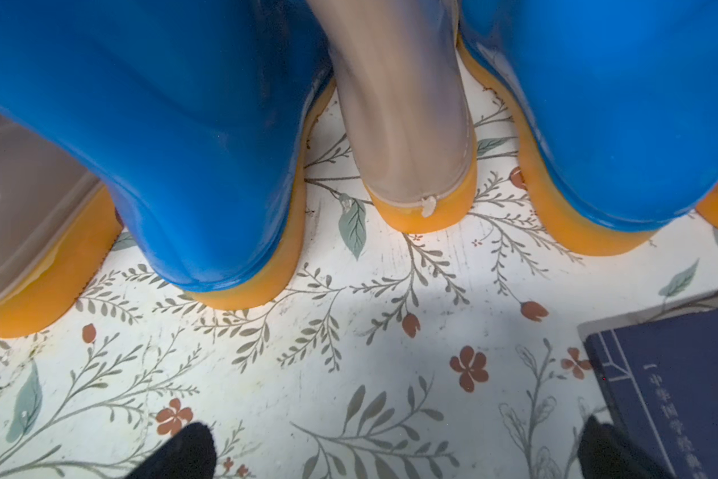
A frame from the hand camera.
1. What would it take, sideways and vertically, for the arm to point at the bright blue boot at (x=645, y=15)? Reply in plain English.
I'd say 7.6 centimetres to the right and 9.0 centimetres up.
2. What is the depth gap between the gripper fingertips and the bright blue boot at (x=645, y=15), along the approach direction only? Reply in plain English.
7.4 centimetres from the fingertips.
